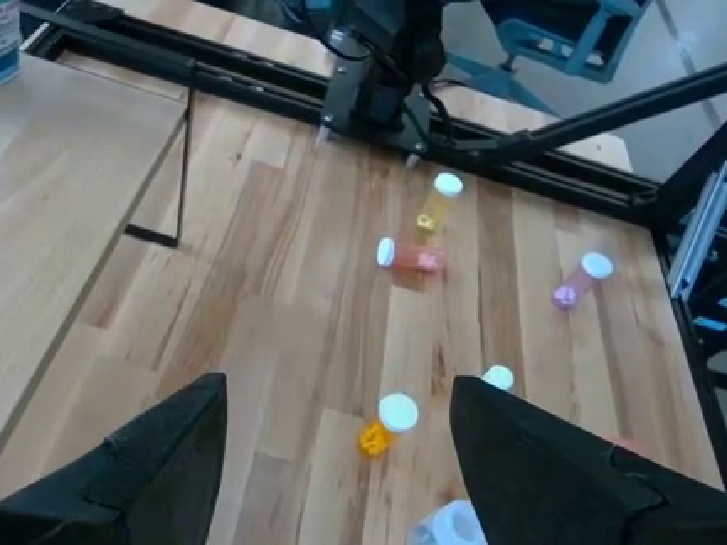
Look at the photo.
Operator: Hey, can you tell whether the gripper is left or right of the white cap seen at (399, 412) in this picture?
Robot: Left.
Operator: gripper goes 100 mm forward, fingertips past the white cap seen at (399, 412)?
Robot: No.
